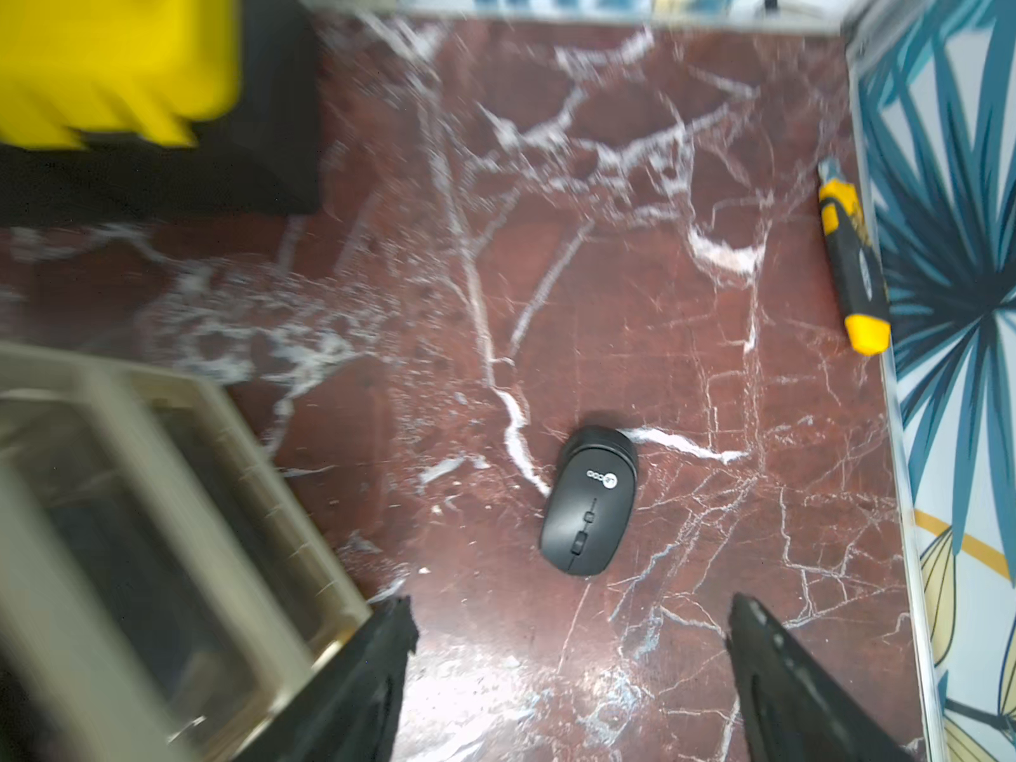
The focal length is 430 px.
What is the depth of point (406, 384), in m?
0.318
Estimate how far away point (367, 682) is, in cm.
7.6
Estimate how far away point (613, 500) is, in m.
0.296
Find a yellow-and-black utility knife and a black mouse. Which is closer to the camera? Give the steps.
Yellow-and-black utility knife: at (851, 252), depth ≈ 34.5 cm
Black mouse: at (588, 506), depth ≈ 29.5 cm
Depths: 29.5 < 34.5
Answer: black mouse
